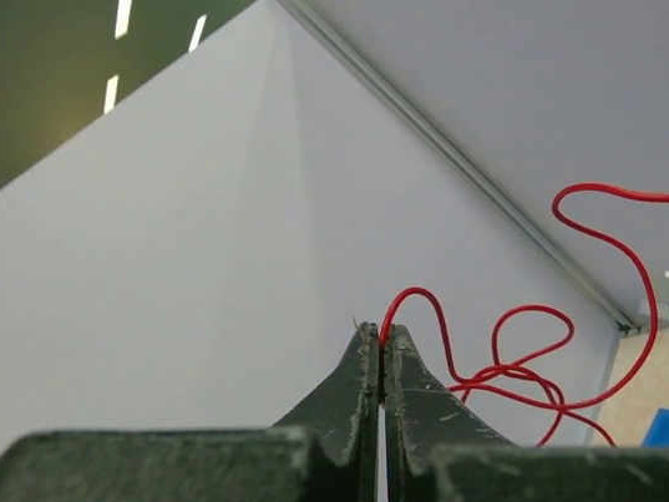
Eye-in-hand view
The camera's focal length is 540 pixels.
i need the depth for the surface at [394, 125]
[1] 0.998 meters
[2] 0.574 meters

[1] 0.998 meters

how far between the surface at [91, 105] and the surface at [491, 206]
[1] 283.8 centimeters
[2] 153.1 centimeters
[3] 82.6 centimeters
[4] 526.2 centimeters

[1] 283.8 centimeters

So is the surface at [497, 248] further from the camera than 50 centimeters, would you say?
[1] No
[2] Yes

[2] Yes

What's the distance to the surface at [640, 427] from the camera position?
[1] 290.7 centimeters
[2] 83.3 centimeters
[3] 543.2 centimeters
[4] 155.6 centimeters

[2] 83.3 centimeters

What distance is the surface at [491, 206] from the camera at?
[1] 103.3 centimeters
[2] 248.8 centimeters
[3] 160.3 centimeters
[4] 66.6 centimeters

[1] 103.3 centimeters

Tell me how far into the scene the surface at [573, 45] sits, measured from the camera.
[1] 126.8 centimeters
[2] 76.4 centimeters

[2] 76.4 centimeters

